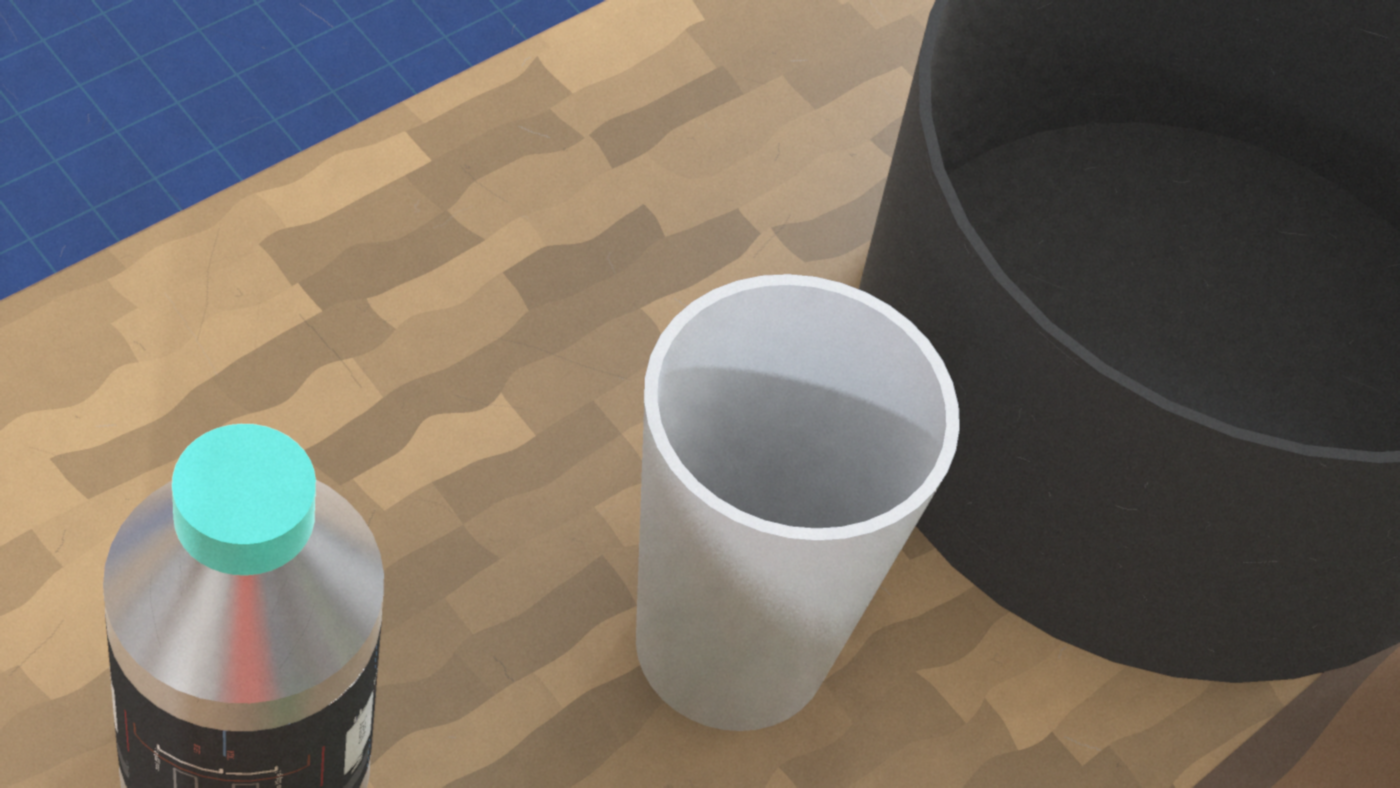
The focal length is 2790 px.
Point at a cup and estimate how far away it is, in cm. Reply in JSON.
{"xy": [787, 449], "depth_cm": 70.8}
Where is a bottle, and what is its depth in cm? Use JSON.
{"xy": [244, 624], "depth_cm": 59.9}
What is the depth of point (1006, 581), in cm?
74.4
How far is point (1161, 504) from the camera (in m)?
0.684
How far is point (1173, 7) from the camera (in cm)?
81.1
